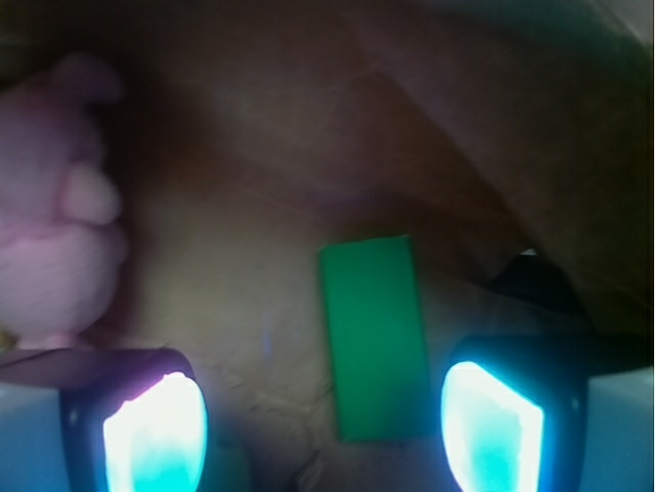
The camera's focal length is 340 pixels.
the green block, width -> 1.1 in
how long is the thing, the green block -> 2.4 in
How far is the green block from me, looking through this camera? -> 4.0 in
